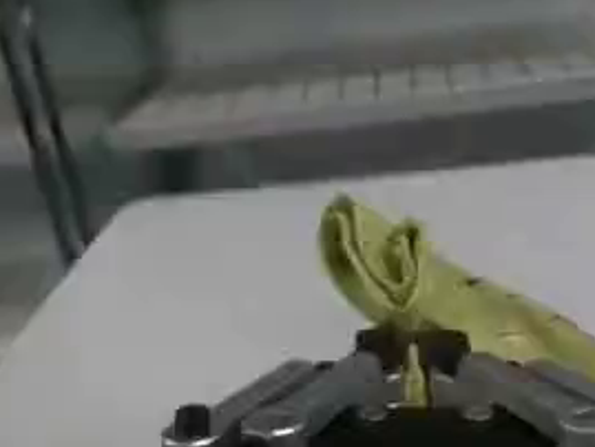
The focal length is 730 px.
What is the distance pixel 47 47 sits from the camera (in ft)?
3.369

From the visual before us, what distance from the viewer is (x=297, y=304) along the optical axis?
48.7cm

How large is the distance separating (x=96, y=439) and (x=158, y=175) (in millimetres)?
1069

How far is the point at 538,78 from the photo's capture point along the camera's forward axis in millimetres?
1028

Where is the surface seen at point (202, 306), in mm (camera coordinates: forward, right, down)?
(505, -62, 55)

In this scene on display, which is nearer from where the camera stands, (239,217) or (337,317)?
(337,317)

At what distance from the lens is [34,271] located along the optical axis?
158.9 centimetres

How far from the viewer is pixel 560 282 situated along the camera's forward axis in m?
0.453

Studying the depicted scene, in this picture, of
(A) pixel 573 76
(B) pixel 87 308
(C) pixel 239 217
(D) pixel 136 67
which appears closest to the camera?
(B) pixel 87 308

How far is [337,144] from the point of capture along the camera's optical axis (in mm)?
1455

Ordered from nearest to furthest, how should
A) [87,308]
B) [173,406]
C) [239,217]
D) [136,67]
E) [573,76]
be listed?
[173,406]
[87,308]
[239,217]
[573,76]
[136,67]

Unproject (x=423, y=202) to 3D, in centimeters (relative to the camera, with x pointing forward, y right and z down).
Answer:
(59.1, 10.4, -1.7)

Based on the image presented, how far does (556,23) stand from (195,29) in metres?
0.691

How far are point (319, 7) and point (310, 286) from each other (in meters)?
0.986

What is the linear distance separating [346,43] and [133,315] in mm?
993

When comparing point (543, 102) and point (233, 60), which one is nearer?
point (543, 102)

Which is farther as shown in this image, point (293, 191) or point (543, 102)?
point (543, 102)

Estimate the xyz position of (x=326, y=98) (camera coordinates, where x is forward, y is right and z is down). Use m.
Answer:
(1.112, 0.046, -0.192)

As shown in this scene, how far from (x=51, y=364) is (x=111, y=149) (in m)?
0.744

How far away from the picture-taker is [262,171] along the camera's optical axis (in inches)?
58.95

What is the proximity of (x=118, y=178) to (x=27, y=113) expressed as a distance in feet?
0.709

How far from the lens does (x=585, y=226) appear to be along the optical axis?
0.510 meters

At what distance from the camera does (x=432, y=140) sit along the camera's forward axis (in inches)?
56.29
